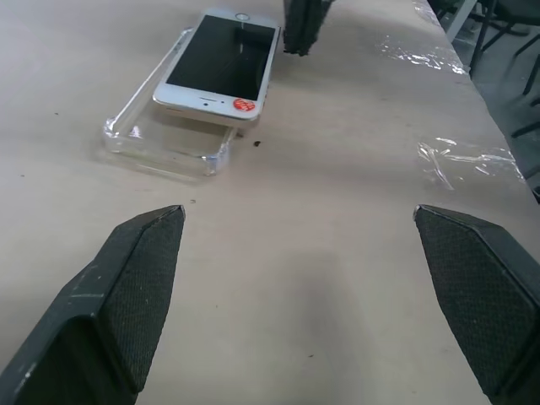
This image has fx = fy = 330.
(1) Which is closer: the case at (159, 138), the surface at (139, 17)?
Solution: The case at (159, 138)
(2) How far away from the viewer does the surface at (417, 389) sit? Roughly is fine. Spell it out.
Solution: One hundred six millimetres
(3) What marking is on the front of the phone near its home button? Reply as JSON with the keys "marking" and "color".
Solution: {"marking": "small sticker or mark", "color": "red-orange"}
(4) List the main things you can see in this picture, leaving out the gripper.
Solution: phone, clear plastic case, table, clear tape, chair legs
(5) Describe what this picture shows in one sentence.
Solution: A white phone with a dark screen rests on a clear plastic case on a pale tabletop, with two black gripper fingers reaching in from the lower corners.
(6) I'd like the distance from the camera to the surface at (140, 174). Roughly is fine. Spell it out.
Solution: One hundred fifty millimetres
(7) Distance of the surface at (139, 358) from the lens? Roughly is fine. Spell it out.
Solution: Sixty-nine millimetres
